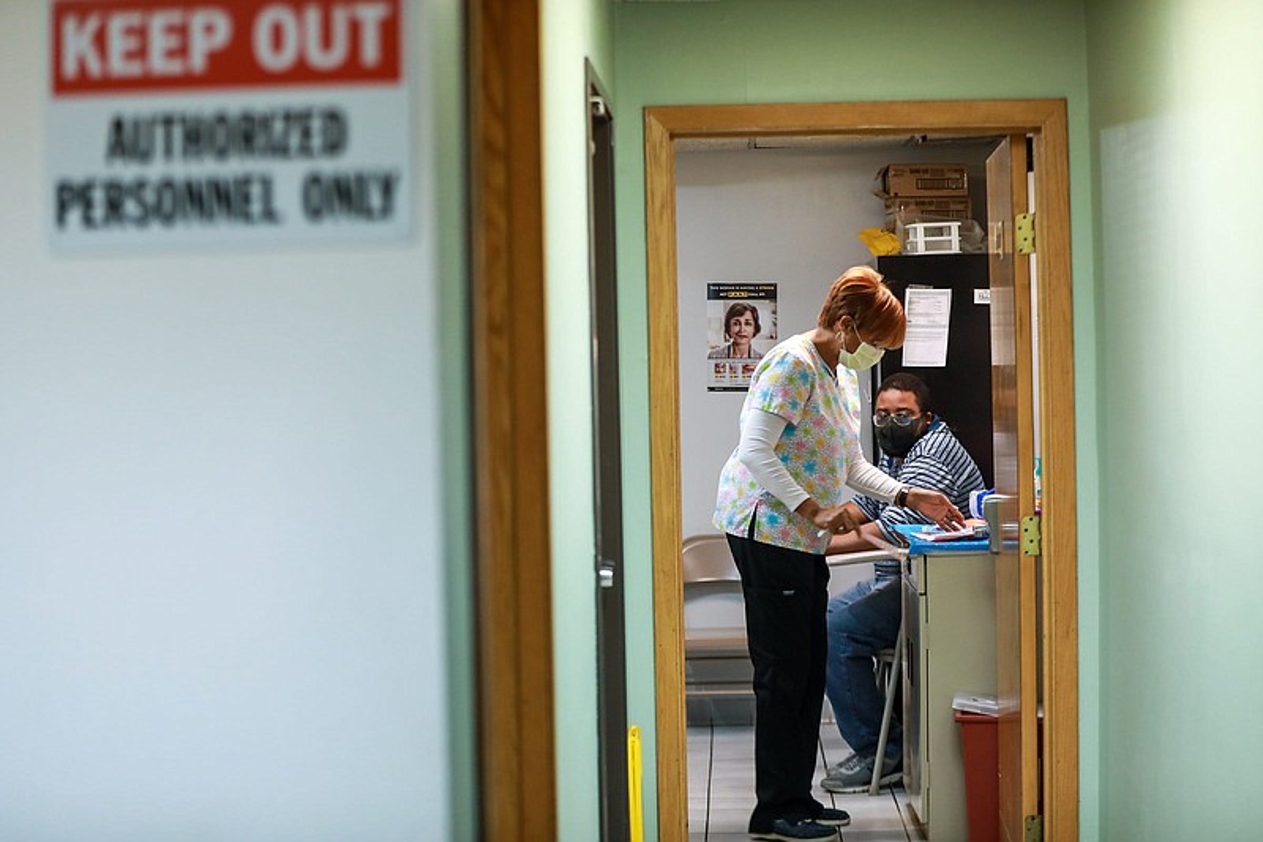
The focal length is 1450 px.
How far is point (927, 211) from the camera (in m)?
6.05
